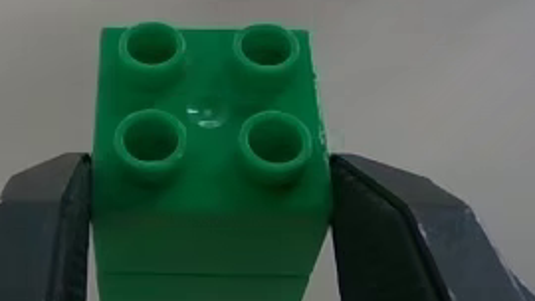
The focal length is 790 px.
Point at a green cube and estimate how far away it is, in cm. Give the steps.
Pixel: (209, 139)
Opposite edges: (94, 172), (327, 172)
Size in pixels = 327 - 94 = 233 px
True size ≈ 2.9 cm
Depth = focal length · true size / size in pixels = 790 · 2.9 / 233 = 9.8 cm
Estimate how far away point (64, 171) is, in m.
0.090
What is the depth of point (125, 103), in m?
0.103
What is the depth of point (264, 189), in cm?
9.5
